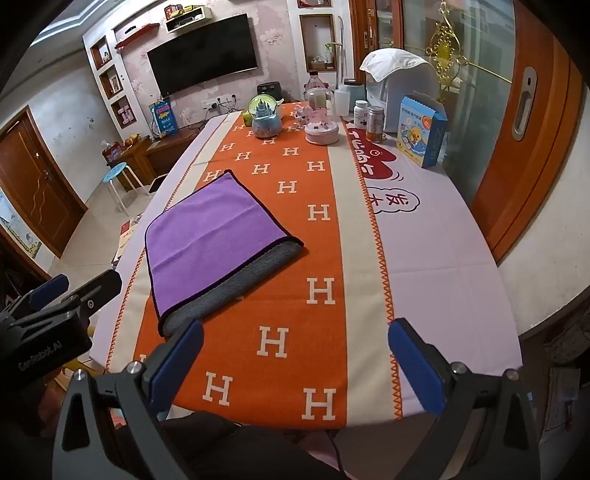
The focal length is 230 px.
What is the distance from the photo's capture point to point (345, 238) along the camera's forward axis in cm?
41.0

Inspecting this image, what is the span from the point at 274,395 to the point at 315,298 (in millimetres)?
160

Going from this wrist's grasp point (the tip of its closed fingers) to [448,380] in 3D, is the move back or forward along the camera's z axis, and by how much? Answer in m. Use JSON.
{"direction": "back", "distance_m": 0.070}

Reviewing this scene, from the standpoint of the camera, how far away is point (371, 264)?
371 millimetres

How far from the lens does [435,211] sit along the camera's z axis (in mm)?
428

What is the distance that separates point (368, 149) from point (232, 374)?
650 mm

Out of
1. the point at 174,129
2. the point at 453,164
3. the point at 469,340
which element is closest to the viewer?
the point at 469,340

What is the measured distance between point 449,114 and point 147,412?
3.211 ft

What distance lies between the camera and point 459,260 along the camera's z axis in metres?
0.351

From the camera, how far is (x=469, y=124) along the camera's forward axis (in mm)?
502

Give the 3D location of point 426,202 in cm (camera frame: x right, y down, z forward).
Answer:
(29.8, -11.6, 44.4)

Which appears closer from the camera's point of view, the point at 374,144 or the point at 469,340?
the point at 469,340

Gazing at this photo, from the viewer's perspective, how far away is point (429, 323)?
296 mm

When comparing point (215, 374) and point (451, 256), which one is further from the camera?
point (451, 256)

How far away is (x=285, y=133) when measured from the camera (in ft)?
2.310

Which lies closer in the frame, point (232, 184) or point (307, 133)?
point (232, 184)

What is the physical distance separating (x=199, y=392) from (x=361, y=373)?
0.242 metres

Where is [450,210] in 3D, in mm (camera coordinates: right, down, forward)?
(356, -100, 425)

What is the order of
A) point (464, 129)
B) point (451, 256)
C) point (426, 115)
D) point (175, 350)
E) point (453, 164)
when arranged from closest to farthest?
point (175, 350), point (451, 256), point (426, 115), point (464, 129), point (453, 164)

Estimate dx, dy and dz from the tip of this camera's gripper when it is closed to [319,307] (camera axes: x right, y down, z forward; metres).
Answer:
(0.034, 0.046, 0.209)

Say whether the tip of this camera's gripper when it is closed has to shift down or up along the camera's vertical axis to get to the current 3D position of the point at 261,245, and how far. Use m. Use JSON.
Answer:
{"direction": "up", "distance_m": 0.052}

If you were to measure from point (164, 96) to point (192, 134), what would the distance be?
0.668 metres

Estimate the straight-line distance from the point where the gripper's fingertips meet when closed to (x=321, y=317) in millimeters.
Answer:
212

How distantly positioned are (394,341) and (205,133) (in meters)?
1.027

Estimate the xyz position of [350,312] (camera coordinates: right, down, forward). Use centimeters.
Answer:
(8.3, 8.8, 32.7)

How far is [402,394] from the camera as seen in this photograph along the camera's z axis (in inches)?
9.57

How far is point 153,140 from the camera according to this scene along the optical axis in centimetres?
206.3
